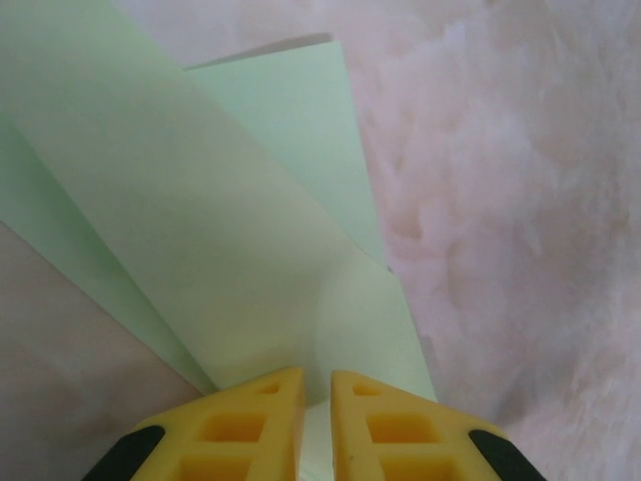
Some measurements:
camera-to-point at (89, 464) distance - 2.8 in
distance the point at (354, 304) to the point at (96, 29) - 3.1 in
the point at (614, 20) vs the point at (420, 124) farther - the point at (614, 20)
closer to camera (the point at (96, 29) vs the point at (407, 285)) - the point at (96, 29)
